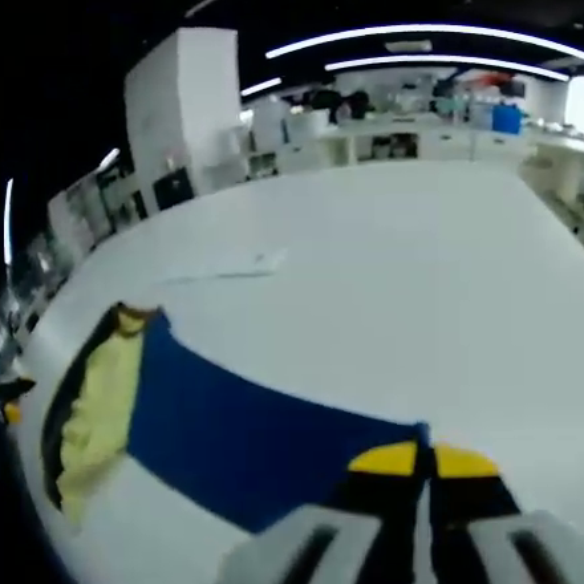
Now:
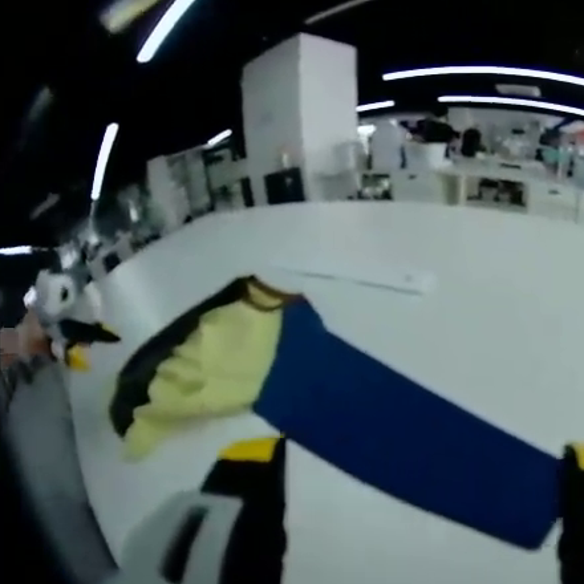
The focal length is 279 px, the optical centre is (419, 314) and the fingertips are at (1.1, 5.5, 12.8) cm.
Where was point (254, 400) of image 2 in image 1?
[125, 442]
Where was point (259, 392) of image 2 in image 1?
[128, 432]
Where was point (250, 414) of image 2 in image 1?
[127, 457]
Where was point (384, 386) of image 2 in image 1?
[228, 396]
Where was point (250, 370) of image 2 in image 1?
[120, 410]
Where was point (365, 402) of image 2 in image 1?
[212, 420]
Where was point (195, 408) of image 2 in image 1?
[90, 463]
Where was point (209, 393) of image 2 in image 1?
[93, 444]
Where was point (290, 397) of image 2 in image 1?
[153, 431]
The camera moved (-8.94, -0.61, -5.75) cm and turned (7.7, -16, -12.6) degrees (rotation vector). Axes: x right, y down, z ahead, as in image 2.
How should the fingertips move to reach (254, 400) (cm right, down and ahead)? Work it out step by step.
Same point in image 1: (125, 442)
Lens distortion: too large to triangulate
Depth ≈ 25.2 cm
Right of the camera ≈ -17.8 cm
Down from the camera ≈ 9.2 cm
Offset = (right, down, depth) - fingertips = (-17.8, 9.2, 25.2) - (1.1, 5.5, 12.8) = (-18.9, 3.7, 12.4) cm
Would the fingertips close on that exact spot? no
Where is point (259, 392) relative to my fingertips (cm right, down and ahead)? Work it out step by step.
Same point in image 1: (128, 432)
Lens distortion: too large to triangulate
Depth ≈ 26.0 cm
Right of the camera ≈ -17.5 cm
Down from the camera ≈ 8.4 cm
Offset = (right, down, depth) - fingertips = (-17.5, 8.4, 26.0) - (1.1, 5.5, 12.8) = (-18.6, 2.9, 13.2) cm
Would the fingertips close on that exact spot? no
